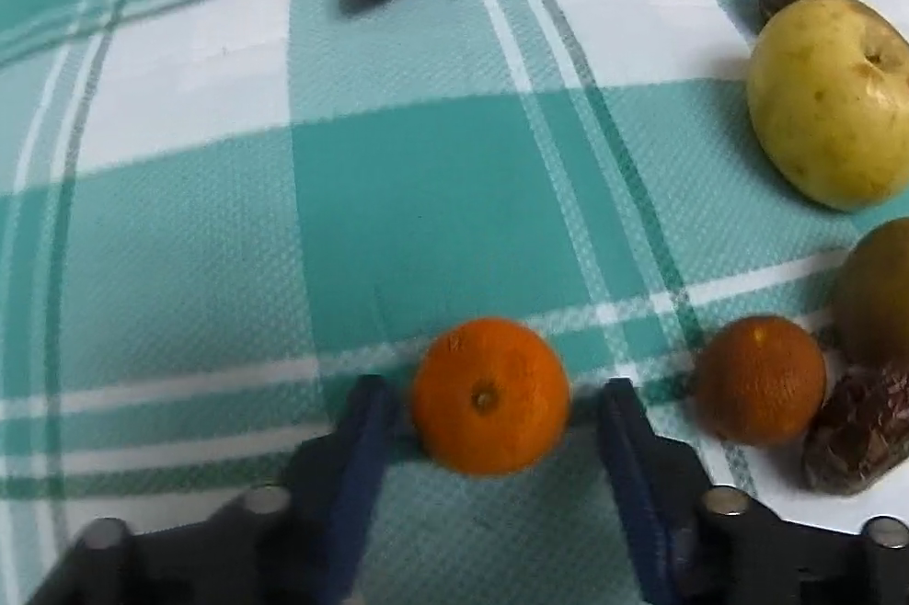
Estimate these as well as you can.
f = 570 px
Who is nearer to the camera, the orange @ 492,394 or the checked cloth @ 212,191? The orange.
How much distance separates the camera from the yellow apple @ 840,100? 13.2 cm.
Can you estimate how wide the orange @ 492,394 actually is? 3.1 cm.
